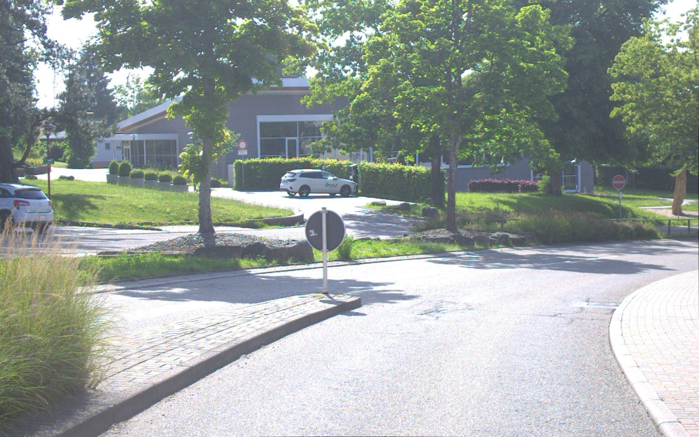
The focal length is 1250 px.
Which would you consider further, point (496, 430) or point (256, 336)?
point (256, 336)

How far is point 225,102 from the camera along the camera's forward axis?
29.0m

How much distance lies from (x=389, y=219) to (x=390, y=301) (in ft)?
123

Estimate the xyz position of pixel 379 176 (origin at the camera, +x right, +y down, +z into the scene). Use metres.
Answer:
(1.94, -2.21, 73.95)

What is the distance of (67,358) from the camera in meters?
7.81

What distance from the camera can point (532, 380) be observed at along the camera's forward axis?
1072 cm

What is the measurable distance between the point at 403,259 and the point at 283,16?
7.48 m

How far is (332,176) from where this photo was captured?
72.3 m

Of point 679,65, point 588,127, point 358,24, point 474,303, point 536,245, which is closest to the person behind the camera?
point 474,303

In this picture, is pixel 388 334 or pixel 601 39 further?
pixel 601 39

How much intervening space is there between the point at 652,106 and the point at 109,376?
5136 centimetres

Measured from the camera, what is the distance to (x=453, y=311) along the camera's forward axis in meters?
17.9

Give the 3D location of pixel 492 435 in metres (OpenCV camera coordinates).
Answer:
(0.94, 1.41, 8.01)

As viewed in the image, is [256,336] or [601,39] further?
[601,39]

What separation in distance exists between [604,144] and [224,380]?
64.7 meters

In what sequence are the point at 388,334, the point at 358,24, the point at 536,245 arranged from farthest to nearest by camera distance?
the point at 358,24
the point at 536,245
the point at 388,334

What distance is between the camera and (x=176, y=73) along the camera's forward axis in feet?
89.4

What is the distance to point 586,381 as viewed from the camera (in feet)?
35.3

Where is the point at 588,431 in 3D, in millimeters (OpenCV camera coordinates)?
(1614, 1446, 8362)

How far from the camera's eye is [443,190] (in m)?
62.9

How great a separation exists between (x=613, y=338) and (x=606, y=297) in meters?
7.41

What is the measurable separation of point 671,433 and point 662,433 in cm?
6

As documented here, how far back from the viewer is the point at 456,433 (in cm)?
806
